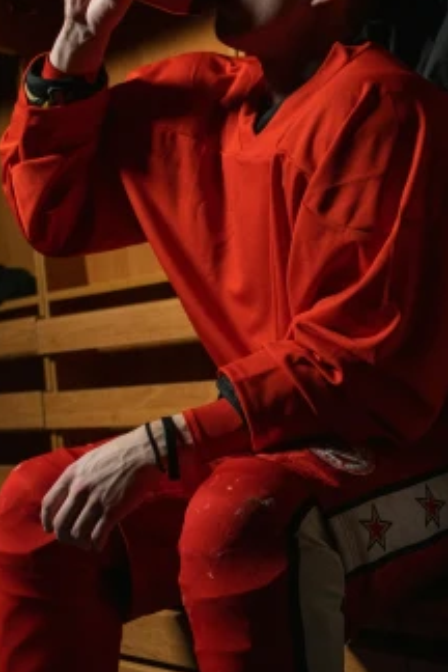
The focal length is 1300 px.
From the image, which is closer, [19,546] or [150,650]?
[19,546]

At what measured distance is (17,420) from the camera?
3264 mm

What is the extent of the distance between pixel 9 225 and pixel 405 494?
2.16 m

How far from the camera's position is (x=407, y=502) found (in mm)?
1565

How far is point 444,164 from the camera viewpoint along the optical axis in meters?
1.58

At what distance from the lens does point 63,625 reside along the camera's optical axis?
1.65 m

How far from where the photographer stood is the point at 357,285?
4.96 feet

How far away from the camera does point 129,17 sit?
297cm

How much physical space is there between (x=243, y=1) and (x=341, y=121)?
30cm

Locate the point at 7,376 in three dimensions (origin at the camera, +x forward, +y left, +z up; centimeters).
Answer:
(365, 60, -11)

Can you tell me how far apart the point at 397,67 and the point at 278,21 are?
21 centimetres

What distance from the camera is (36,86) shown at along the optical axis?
6.31 feet

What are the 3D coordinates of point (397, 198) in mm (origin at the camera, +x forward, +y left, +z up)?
(1558, -209, 167)

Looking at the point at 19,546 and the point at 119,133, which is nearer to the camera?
the point at 19,546

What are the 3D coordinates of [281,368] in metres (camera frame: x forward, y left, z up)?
(1.49, -0.07, -0.04)

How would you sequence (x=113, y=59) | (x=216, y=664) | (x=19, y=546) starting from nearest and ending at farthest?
(x=216, y=664) < (x=19, y=546) < (x=113, y=59)

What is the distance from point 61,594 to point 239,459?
329 millimetres

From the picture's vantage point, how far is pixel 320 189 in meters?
1.58

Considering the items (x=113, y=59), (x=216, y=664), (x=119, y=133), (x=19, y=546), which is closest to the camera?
(x=216, y=664)

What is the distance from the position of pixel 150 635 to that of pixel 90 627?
1.21 ft

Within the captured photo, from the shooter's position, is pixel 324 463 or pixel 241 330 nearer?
pixel 324 463

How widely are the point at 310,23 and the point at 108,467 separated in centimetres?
70

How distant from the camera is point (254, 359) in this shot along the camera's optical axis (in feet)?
4.91
